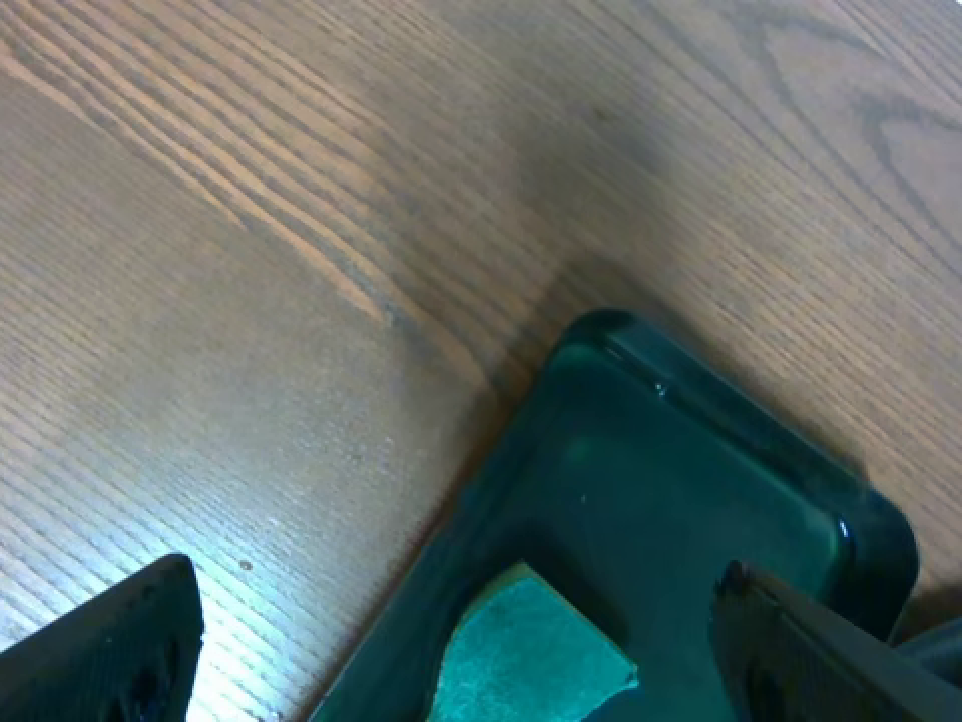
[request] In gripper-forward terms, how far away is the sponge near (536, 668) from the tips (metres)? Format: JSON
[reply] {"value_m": 0.105}
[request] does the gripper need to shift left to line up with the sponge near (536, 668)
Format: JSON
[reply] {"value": false}
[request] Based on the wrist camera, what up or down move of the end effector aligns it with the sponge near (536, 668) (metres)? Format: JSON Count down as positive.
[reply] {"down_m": 0.148}
